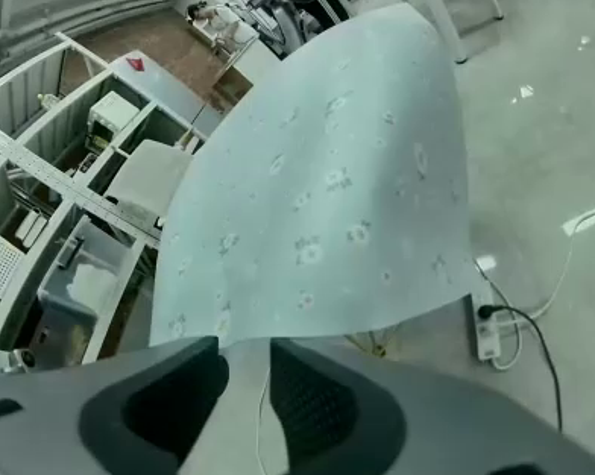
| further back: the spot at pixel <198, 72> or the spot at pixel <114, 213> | the spot at pixel <198, 72> |
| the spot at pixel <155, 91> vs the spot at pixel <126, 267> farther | the spot at pixel <155, 91> |
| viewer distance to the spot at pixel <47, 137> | 77.9 cm |
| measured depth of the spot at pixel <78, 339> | 66.4 cm |
